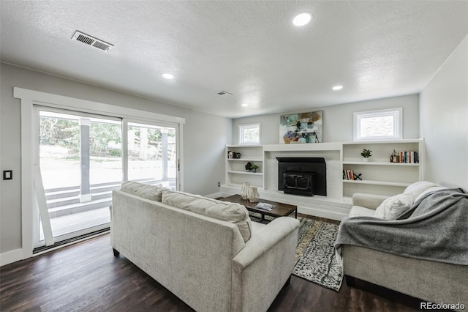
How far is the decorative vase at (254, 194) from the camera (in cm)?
339.8
